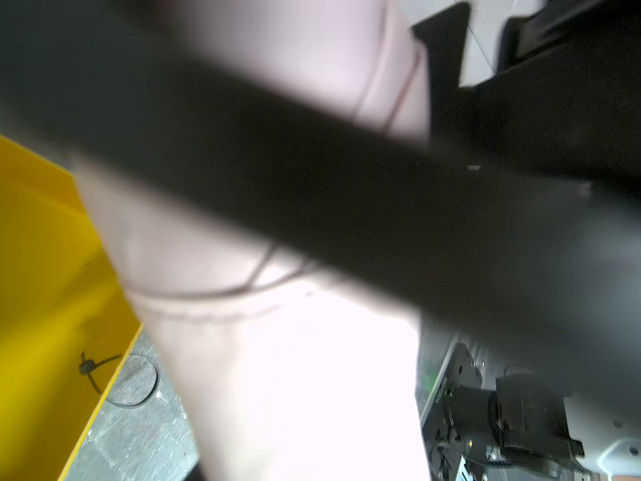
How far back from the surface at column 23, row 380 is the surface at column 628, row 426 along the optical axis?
0.087 metres

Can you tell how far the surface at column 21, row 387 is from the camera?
0.167 metres

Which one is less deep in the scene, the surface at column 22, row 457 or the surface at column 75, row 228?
the surface at column 22, row 457

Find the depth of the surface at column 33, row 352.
0.174 metres

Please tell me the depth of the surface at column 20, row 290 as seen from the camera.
0.177 metres

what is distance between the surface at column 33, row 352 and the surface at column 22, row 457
0.056 metres

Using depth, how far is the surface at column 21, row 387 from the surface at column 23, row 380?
0.004 metres

